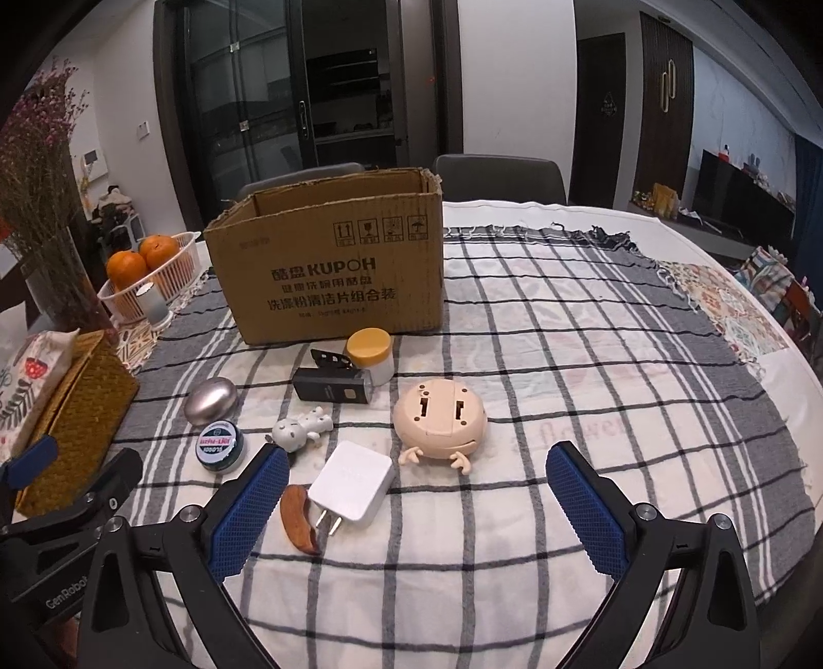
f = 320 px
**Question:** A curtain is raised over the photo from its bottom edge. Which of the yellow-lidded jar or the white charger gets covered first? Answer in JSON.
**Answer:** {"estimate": "the white charger"}

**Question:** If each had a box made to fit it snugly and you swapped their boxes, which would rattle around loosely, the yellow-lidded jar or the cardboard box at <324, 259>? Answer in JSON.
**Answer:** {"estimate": "the yellow-lidded jar"}

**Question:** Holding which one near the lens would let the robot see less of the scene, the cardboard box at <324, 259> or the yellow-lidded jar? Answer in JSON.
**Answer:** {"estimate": "the cardboard box"}

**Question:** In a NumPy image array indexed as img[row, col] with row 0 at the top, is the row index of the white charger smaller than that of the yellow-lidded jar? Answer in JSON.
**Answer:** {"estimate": "no"}

